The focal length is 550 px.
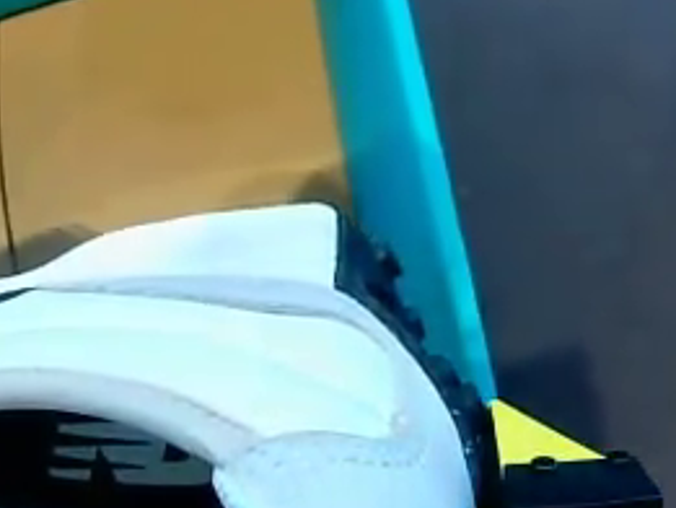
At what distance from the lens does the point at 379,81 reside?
0.203 metres

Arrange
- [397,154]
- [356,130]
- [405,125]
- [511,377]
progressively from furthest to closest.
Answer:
[511,377], [356,130], [397,154], [405,125]

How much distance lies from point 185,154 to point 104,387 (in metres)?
0.242

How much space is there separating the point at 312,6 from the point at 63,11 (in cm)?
15.9

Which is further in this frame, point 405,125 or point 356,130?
point 356,130

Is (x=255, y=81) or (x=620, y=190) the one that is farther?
(x=620, y=190)

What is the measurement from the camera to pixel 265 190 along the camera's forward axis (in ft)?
0.989

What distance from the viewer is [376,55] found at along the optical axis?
0.200m

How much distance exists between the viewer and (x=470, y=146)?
323mm

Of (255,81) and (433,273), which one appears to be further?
(255,81)

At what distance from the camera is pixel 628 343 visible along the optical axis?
0.332 m

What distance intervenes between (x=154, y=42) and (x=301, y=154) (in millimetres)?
113

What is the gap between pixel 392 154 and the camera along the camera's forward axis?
0.209 metres

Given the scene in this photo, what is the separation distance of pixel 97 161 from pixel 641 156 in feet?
1.168

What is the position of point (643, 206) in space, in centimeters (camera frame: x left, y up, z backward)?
(-21.2, 3.1, -33.7)

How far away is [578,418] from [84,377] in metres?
0.334

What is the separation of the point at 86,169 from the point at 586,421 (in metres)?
0.350

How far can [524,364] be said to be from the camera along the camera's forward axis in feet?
1.065

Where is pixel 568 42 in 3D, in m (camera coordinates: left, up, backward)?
(-0.155, 0.146, -0.331)

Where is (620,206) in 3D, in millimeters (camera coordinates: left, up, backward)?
(-191, 31, -335)

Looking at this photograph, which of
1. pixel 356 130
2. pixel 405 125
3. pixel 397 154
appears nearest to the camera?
pixel 405 125

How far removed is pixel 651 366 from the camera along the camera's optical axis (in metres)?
0.334

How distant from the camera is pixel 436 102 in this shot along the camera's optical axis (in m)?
0.321
